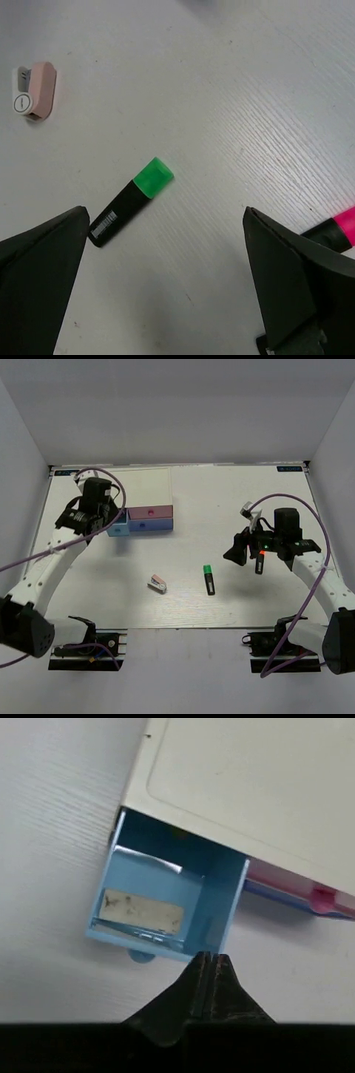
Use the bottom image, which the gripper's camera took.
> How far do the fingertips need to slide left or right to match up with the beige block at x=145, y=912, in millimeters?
Left: 49 millimeters
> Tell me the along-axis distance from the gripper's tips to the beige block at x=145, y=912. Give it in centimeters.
About 8.0 centimeters
